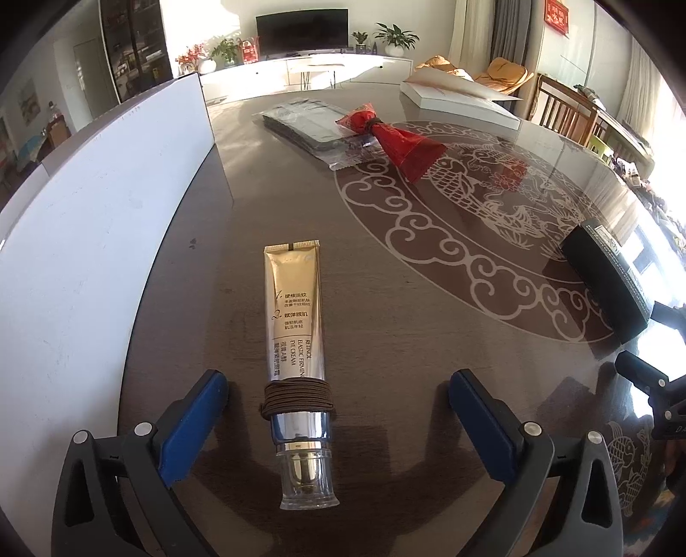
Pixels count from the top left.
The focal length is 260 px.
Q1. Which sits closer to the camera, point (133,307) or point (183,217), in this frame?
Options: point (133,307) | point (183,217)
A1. point (133,307)

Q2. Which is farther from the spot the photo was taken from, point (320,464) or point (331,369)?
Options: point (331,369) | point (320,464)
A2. point (331,369)

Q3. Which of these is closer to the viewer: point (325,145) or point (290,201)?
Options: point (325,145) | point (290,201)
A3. point (290,201)

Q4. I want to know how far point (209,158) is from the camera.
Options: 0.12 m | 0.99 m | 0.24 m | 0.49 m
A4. 0.24 m

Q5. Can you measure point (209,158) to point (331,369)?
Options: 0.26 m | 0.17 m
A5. 0.26 m

